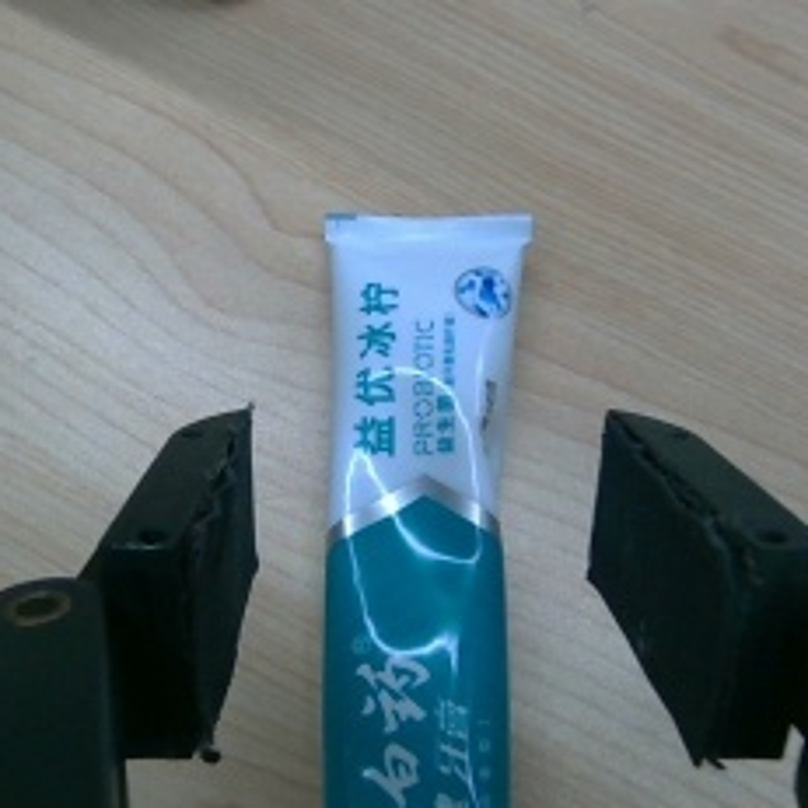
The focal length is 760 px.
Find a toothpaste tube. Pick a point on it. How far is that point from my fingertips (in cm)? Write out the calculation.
Where the fingertips would meet: at (422, 463), depth ≈ 11.2 cm
Toothpaste tube: at (428, 271), depth ≈ 16.1 cm
Ahead = object depth - fingertip depth = 16.1 - 11.2 = 4.9 cm
Right of the fingertips ≈ 0.5 cm
Down from the fingertips ≈ -3.8 cm
Straight-line distance = sqrt(ahead^2 + right^2 + down^2) = sqrt(4.9^2 + 0.5^2 + (-3.8)^2) = 6.2 cm
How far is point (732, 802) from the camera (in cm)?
14.8
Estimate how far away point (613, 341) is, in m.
0.174
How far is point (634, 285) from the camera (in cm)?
17.8
